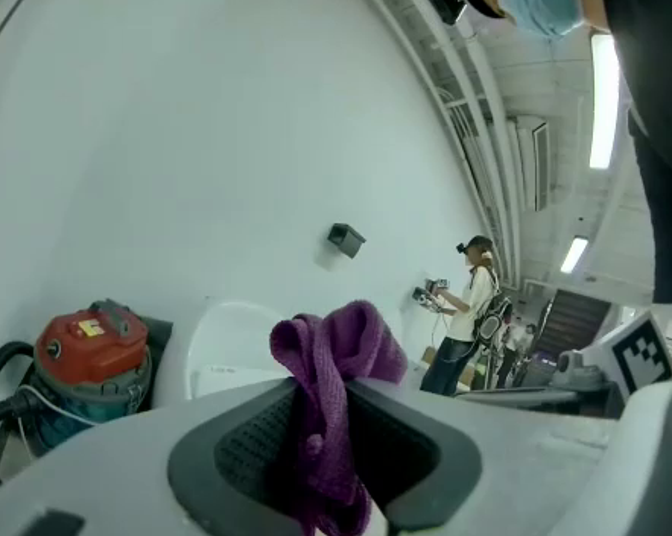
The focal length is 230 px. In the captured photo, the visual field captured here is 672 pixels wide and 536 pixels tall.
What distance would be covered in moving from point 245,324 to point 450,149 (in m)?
2.355

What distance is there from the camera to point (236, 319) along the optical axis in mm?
645

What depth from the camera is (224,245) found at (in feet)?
2.877

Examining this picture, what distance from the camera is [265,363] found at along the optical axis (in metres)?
0.702

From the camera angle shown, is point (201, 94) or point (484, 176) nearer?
point (201, 94)

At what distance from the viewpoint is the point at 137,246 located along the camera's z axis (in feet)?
2.160

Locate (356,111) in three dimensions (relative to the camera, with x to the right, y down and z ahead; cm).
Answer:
(12.6, -90.0, 117.0)

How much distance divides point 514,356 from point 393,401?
205.88 inches

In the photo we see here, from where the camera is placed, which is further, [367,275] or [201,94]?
[367,275]

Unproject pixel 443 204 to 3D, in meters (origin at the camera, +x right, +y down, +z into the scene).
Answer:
(1.030, -0.610, 2.065)

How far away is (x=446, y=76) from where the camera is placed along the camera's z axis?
5.590ft

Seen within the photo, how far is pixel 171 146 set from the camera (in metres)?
0.656

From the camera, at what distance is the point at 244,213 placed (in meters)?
0.904

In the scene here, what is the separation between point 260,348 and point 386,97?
1.629 m

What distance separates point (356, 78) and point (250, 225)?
1.067m

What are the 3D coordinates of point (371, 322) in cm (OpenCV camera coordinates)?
(1.7, 2.6, 10.8)

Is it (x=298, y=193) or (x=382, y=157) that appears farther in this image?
(x=382, y=157)

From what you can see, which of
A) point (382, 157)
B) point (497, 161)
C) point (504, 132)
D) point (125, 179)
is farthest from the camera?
point (497, 161)

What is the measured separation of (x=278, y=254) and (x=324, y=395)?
3.310 ft

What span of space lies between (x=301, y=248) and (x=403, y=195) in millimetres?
923

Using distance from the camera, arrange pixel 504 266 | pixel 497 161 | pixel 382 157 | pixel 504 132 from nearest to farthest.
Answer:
pixel 382 157 → pixel 504 132 → pixel 497 161 → pixel 504 266

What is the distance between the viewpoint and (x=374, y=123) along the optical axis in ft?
4.199

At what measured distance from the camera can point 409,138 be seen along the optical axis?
1541 mm
